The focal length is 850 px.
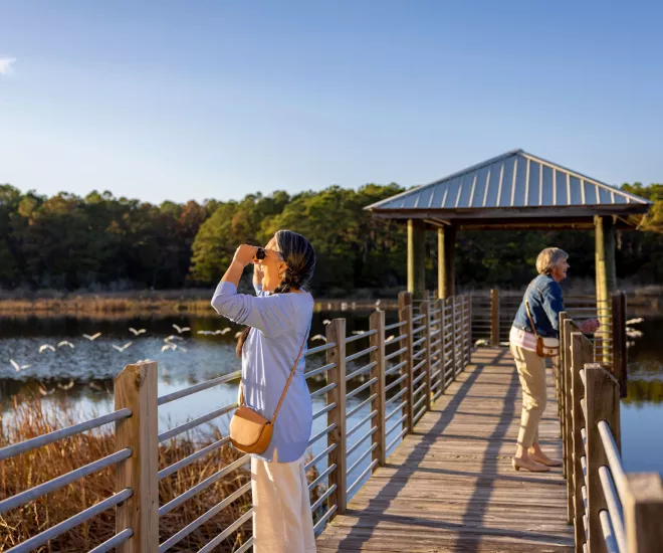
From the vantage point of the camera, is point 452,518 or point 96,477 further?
point 96,477

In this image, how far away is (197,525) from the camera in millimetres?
3605

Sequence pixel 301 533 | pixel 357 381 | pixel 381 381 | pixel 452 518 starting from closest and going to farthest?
pixel 301 533 < pixel 452 518 < pixel 381 381 < pixel 357 381

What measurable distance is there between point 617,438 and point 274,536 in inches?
56.9

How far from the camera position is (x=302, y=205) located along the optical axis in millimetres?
57625

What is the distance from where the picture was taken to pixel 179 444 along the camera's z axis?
9.52 meters

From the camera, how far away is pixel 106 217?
69438mm

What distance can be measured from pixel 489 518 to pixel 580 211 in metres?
8.62

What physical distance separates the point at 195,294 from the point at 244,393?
5663 centimetres

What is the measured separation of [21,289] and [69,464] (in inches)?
2268

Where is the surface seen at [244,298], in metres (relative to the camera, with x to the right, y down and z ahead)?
(-0.33, 0.08, 3.28)

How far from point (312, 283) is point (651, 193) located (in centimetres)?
2444

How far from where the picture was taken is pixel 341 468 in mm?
5441

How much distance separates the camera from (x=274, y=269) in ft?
11.4

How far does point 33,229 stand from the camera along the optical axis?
65812mm

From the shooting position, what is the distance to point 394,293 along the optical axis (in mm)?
53000

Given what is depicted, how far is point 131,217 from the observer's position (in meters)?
69.4

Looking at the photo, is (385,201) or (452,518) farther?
(385,201)

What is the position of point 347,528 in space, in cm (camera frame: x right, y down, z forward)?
(9, 153, 518)

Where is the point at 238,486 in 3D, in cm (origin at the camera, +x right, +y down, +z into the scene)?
(-87, 196, 796)

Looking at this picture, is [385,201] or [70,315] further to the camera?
[70,315]

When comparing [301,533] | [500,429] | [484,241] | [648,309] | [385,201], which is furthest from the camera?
[484,241]

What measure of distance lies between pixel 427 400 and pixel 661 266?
47030mm
